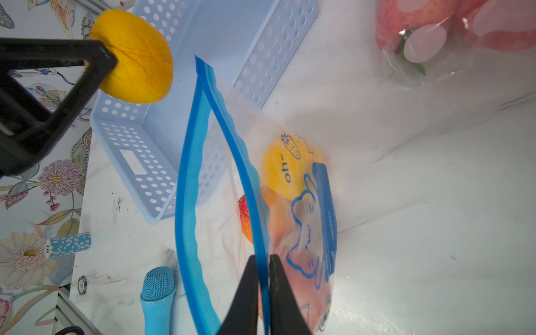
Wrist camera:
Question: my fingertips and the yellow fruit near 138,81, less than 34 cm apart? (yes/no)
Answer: Yes.

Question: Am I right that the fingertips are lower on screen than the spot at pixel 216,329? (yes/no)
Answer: No.

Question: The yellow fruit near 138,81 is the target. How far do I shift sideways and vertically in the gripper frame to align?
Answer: Left by 9.4 cm / up by 7.4 cm.

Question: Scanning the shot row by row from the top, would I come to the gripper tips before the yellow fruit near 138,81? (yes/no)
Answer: No.

